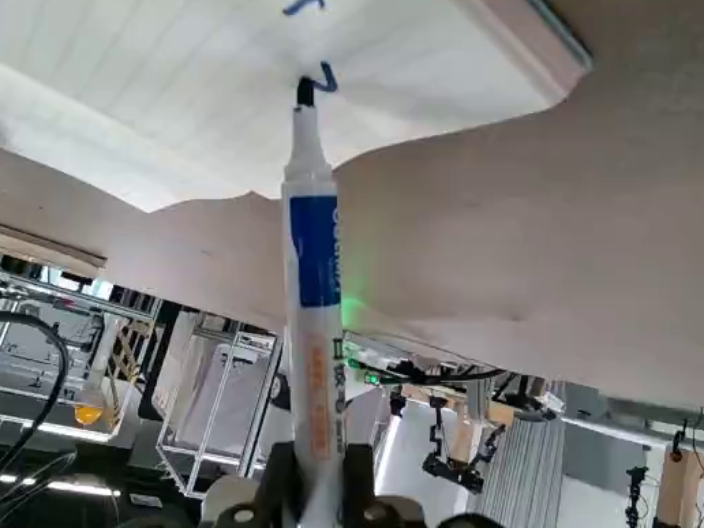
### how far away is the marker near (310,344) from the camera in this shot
about 128 millimeters

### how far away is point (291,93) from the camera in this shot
about 135 millimeters

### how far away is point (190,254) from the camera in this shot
about 511 millimeters

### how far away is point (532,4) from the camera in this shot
about 97 millimeters

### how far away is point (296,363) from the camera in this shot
about 131 millimeters

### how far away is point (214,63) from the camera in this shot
about 131 millimeters

